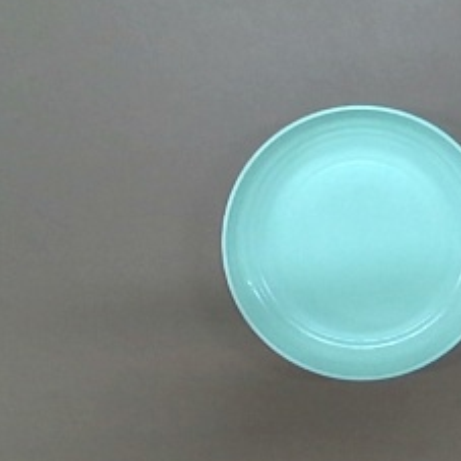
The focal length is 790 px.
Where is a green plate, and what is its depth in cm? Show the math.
Location: (362, 218)
Edges: (362, 106), (362, 378)
Size in the image = 378 − 106 = 272 px
Real size ≈ 19.6 cm
Depth = focal length × real size / size in the image = 790 × 19.6 / 272 = 56.9 cm
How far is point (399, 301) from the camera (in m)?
0.582
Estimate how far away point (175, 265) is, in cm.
58.5
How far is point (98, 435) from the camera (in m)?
0.603
